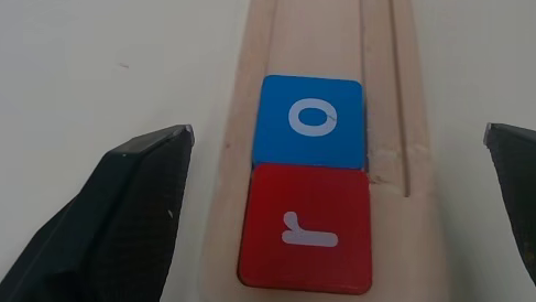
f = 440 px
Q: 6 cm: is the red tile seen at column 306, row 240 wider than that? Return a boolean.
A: False
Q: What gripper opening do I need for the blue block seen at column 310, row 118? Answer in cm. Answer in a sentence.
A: The span of the blue block seen at column 310, row 118 from edge to edge is 3.1 cm.
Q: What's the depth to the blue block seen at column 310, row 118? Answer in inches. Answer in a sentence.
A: In camera coordinates, the blue block seen at column 310, row 118 has a depth of 5.1 in.
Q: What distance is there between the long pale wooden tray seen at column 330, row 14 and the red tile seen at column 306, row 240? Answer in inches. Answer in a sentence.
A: The long pale wooden tray seen at column 330, row 14 and the red tile seen at column 306, row 240 sit about 3.8 in from each other.
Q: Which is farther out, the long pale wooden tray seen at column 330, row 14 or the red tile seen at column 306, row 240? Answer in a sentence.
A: Of the pair the long pale wooden tray seen at column 330, row 14 and the red tile seen at column 306, row 240, the one farther out is the long pale wooden tray.
